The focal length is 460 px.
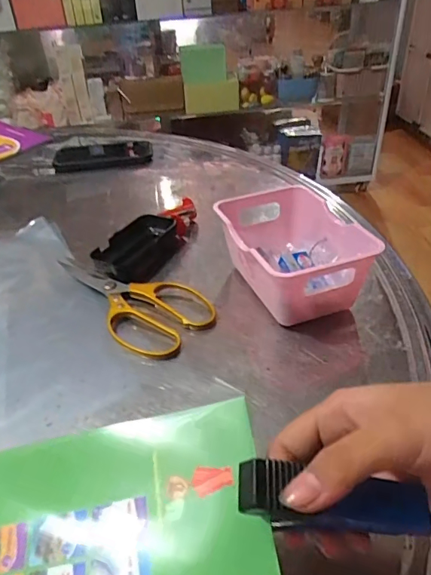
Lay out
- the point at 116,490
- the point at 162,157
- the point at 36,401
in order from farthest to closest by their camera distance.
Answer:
the point at 162,157 > the point at 36,401 > the point at 116,490

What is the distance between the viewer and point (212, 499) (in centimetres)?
21.9

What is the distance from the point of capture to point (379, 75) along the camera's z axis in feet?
6.611

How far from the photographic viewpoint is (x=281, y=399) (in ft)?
1.167

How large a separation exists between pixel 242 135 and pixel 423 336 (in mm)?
1922

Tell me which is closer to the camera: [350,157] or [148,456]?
[148,456]

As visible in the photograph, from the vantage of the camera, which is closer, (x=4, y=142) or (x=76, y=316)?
(x=76, y=316)

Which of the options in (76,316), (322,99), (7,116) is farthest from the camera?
(322,99)

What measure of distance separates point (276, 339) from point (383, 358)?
0.293 feet

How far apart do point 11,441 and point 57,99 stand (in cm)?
181.7

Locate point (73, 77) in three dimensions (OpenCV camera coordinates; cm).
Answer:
(-53.7, -79.3, 174.6)

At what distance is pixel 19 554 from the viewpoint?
0.222m

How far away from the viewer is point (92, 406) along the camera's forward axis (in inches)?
14.13

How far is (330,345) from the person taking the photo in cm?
39.3

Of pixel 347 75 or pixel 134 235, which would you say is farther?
pixel 347 75

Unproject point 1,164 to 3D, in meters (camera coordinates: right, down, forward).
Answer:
(-0.362, -0.209, 0.784)

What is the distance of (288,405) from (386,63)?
79.81 inches

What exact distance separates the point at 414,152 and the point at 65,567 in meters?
2.849

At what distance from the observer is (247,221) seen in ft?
1.596

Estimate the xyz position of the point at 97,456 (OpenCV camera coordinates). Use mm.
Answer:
(-61, 88, 239)

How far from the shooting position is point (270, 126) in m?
2.134

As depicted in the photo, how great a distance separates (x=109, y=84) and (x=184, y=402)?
6.400ft

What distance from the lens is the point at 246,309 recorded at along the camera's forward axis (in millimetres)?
444
